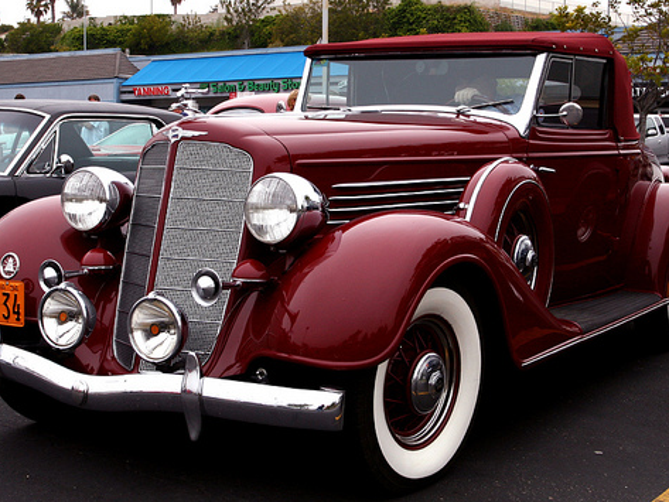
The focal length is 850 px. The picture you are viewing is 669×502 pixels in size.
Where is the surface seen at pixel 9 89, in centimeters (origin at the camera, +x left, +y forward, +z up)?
(1677, 4361, 831)

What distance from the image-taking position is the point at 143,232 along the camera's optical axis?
3.40 m

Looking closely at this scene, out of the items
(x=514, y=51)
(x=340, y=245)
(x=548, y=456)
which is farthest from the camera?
(x=514, y=51)

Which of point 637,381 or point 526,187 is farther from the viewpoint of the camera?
point 637,381

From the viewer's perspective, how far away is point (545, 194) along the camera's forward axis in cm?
417

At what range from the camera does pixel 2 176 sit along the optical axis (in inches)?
228

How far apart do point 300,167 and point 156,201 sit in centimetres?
60

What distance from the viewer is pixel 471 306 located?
3340mm

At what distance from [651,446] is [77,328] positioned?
247 centimetres

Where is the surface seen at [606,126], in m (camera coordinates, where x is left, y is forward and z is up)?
(-1.65, 5.15, 0.76)

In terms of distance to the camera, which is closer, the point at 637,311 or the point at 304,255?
the point at 304,255

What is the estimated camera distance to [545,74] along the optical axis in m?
4.55

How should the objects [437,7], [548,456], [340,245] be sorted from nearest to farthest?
[340,245] → [548,456] → [437,7]

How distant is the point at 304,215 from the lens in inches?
119

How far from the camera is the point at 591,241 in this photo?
487 centimetres

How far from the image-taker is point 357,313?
2.80 m

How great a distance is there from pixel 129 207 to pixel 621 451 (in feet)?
7.73

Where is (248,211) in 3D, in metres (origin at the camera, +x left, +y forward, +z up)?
(0.31, 3.05, 0.14)

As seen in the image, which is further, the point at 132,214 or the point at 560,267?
the point at 560,267

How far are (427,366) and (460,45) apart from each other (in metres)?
2.12

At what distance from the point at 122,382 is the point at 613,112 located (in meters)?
3.59

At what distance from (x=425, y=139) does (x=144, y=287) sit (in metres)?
1.41

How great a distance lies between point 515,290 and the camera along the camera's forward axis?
135 inches
